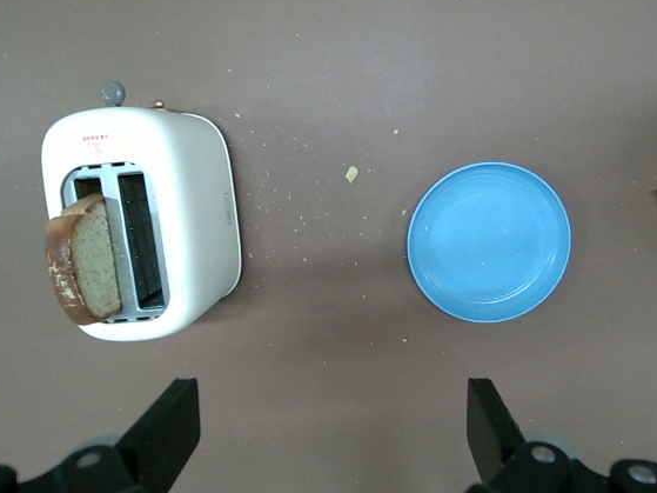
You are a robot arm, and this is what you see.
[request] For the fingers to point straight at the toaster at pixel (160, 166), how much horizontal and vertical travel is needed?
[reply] left by 17.4 centimeters, up by 8.5 centimeters
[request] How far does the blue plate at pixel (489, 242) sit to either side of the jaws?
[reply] right by 16.7 centimeters
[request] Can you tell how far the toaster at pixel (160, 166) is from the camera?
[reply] about 41.1 centimeters
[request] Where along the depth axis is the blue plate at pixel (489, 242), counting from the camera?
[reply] about 56.9 centimeters
